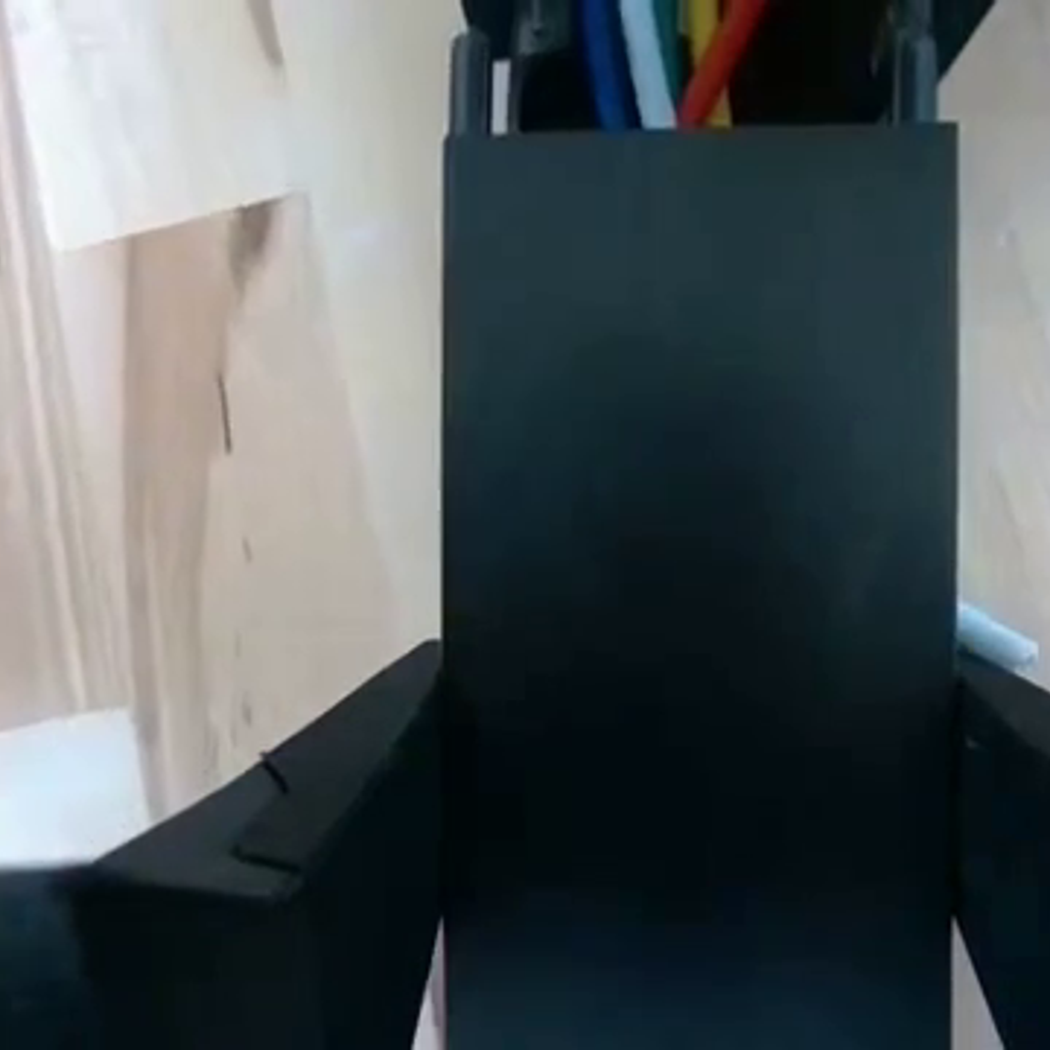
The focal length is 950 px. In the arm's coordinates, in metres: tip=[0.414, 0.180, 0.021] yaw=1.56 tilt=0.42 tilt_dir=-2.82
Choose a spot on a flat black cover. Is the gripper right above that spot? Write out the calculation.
Flat black cover: pixel (698, 555)
Spot straight below the gripper: (705, 680)
Error right in the image ≈ 0.001 m
Error up in the image ≈ 0.014 m
Image right, in the arm's axes = (cos(yaw), sin(yaw)) = (cos(1.56), sin(1.56)) = (0.011, 1.000)
Image up, in the arm's axes = (-sin(yaw), cos(yaw)) = (-1.000, 0.011)
Move = error right * image right + error up * image up = 0.001 * (0.011, 1.000) + 0.014 * (-1.000, 0.011) = (-0.014, 0.001) m
New position = tip + move = (0.414, 0.180) + (-0.014, 0.001) = (0.400, 0.181) m
Length of the move = sqrt((-0.014)^2 + 0.001^2) = 0.014 m
Lined up (within 0.02 m)? 0.014 < 0.02, so yes
